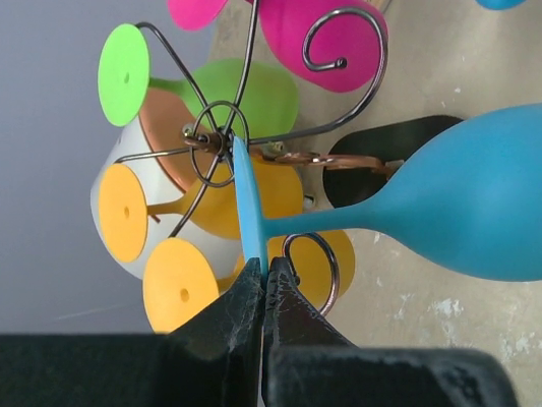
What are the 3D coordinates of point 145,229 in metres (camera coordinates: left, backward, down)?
(0.088, -0.282, 0.018)

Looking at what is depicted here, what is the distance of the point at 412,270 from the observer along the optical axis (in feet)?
1.642

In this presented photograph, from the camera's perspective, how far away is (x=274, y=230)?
142 mm

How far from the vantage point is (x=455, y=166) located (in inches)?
5.76

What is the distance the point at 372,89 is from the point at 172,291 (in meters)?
0.176

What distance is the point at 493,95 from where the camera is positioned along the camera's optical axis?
1.416ft

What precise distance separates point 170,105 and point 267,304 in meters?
0.416

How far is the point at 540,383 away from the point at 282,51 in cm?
43.3

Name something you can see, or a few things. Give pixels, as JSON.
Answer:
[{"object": "wine glass rack", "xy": [220, 141]}, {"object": "blue wine glass", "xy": [509, 202]}]

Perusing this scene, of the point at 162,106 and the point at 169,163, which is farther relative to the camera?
the point at 162,106

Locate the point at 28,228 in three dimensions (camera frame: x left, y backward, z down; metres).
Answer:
(0.388, -0.648, 0.040)

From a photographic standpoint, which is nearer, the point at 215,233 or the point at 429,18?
the point at 215,233

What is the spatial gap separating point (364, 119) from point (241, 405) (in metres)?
0.517

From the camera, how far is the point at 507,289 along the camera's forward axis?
428 millimetres

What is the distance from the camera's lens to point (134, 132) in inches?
17.79

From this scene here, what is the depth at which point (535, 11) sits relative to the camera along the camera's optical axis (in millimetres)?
403

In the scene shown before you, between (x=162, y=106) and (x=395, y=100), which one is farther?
(x=395, y=100)

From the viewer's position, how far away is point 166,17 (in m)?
0.683
